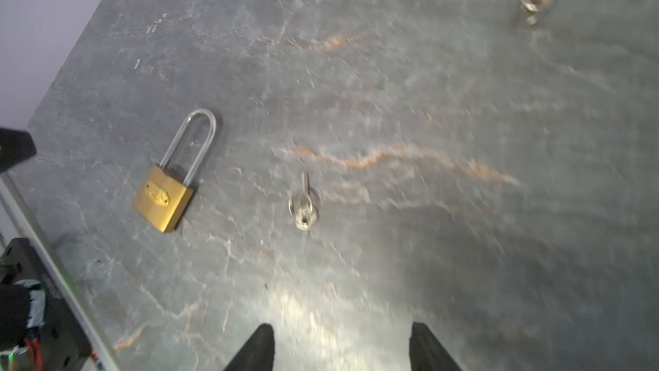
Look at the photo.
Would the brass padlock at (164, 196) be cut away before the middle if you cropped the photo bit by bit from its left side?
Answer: yes
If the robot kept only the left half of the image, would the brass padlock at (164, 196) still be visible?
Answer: yes
